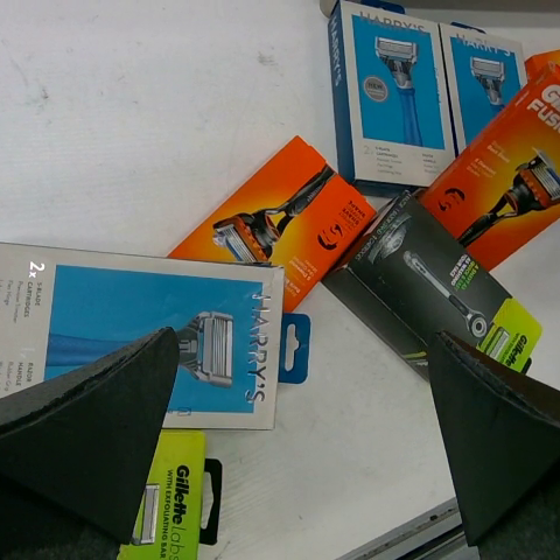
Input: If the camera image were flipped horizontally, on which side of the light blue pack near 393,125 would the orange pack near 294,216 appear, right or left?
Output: right
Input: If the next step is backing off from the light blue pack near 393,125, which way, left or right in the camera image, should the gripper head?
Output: left
